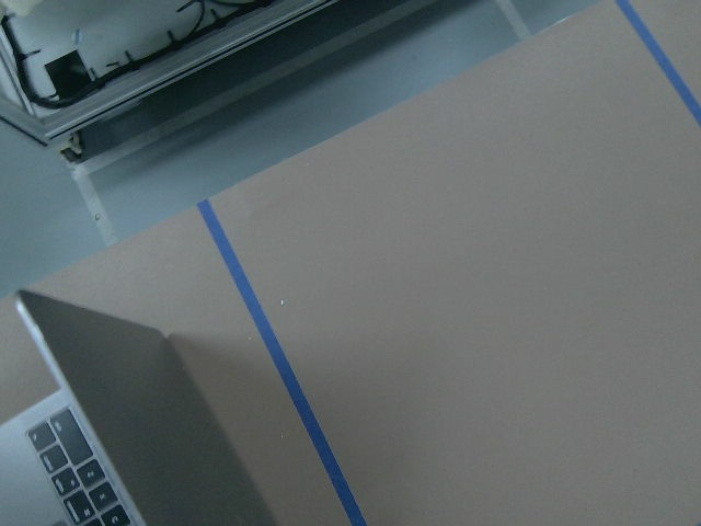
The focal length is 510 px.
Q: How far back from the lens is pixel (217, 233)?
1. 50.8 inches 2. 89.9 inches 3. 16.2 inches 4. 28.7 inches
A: 3
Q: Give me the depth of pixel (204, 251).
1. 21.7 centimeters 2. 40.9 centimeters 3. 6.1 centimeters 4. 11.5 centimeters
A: 2
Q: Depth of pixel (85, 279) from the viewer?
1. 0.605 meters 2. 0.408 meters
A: 2
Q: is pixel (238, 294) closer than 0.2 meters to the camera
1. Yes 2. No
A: 2
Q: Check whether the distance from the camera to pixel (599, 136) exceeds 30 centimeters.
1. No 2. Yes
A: 2
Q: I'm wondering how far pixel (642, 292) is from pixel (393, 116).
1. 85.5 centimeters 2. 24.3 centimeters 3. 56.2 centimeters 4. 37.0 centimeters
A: 2
